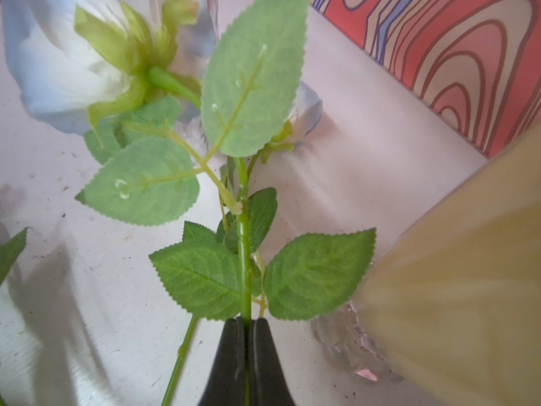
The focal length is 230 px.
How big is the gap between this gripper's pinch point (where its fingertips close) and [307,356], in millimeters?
108

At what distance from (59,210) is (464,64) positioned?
473 mm

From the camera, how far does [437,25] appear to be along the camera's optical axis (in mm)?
307

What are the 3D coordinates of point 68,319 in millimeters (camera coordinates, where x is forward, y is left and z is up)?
(156, 151, -81)

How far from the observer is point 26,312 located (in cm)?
15.3

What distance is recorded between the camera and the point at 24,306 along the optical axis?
0.15 meters

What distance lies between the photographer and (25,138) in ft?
0.67

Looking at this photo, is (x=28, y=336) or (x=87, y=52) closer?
(x=87, y=52)

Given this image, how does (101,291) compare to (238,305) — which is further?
(101,291)

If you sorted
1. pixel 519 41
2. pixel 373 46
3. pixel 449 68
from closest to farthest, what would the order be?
pixel 519 41 → pixel 449 68 → pixel 373 46

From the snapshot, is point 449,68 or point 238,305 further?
point 449,68

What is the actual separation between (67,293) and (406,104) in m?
0.41

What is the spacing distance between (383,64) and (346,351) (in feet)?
1.24

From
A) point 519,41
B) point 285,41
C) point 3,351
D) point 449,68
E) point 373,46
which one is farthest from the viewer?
point 373,46

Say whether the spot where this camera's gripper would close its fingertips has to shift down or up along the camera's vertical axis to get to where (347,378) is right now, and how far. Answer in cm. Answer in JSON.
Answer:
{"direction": "down", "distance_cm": 7.3}

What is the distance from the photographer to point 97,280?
0.17 metres

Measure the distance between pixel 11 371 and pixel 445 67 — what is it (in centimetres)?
51.9

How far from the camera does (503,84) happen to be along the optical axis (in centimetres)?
28.8

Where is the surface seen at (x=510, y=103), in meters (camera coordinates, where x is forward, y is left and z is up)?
(0.290, -0.277, 0.108)

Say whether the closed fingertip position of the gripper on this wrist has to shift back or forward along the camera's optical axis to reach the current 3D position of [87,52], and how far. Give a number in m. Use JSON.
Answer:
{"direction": "back", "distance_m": 0.020}

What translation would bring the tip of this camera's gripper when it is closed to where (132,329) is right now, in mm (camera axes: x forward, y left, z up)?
(67, 96, -38)

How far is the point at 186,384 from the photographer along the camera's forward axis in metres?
0.16

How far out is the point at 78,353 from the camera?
150 mm

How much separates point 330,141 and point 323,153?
20 mm

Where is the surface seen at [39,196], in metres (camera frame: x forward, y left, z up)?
(0.186, 0.209, 0.006)

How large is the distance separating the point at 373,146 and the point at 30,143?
1.198 feet

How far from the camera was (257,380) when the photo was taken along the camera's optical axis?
0.06m
